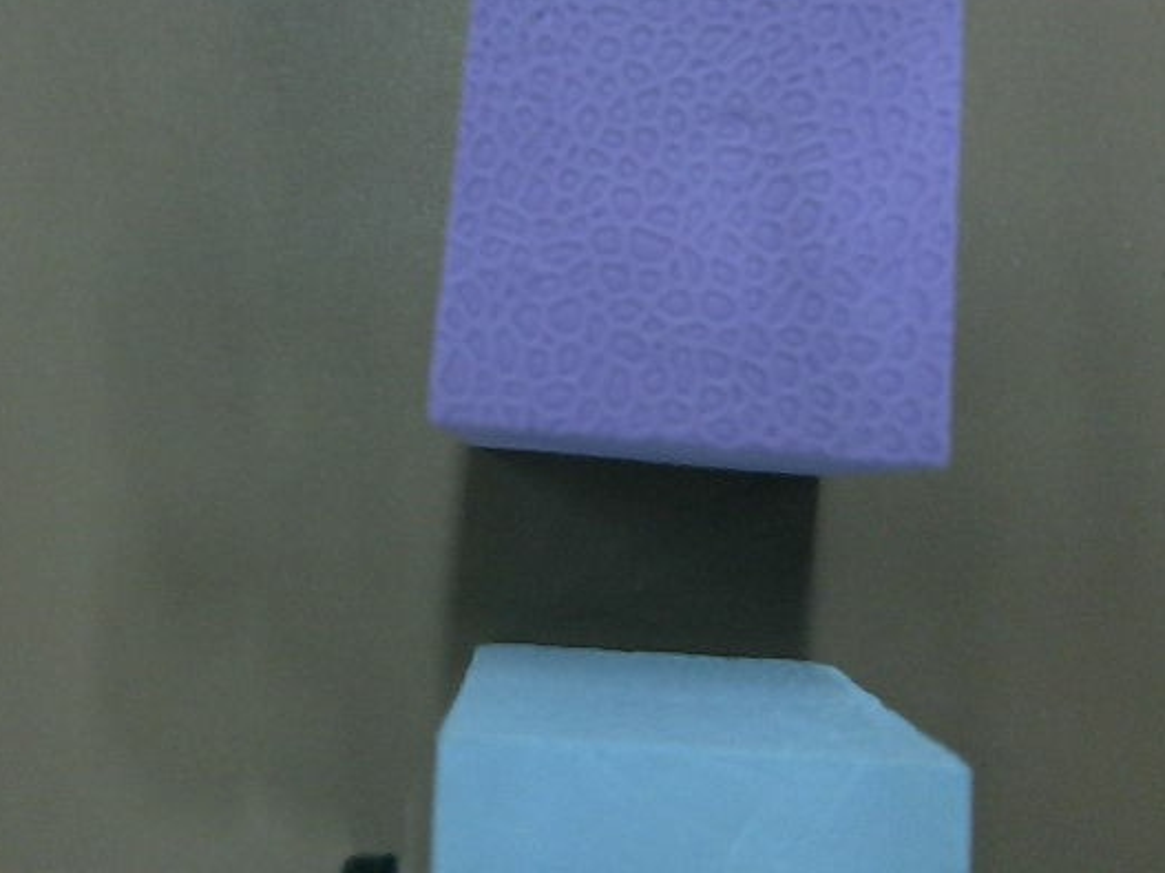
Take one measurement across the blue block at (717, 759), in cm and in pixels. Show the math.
Real size ≈ 5.9 cm
Opposite edges: (436, 759), (960, 759)
Size in pixels = 960 - 436 = 524 px
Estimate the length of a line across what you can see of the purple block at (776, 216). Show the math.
Real size ≈ 6.0 cm
Opposite edges: (453, 188), (957, 233)
Size in pixels = sqrt((957 - 453)^2 + (233 - 188)^2) = 506 px
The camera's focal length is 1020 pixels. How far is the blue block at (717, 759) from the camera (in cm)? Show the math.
Depth = focal length * real size / size in pixels = 1020 * 5.9 / 524 = 11.5 cm
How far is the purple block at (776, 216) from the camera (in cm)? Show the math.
Depth = focal length * real size / size in pixels = 1020 * 6.0 / 506 = 12.1 cm
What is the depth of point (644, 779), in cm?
11.3
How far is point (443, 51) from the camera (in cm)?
18.7
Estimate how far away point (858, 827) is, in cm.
11.2
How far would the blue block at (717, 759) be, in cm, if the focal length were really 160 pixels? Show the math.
Depth = focal length * real size / size in pixels = 160 * 5.9 / 524 = 1.8 cm
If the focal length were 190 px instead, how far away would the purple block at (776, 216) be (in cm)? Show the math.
Depth = focal length * real size / size in pixels = 190 * 6.0 / 506 = 2.3 cm
